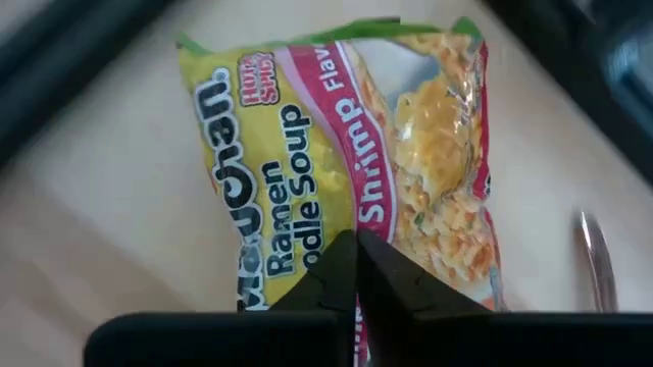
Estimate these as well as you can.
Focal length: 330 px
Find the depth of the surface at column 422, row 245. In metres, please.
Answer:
around 0.114 metres
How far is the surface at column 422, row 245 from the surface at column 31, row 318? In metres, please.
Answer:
around 0.142 metres
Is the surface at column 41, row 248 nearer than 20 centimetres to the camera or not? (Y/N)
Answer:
Y
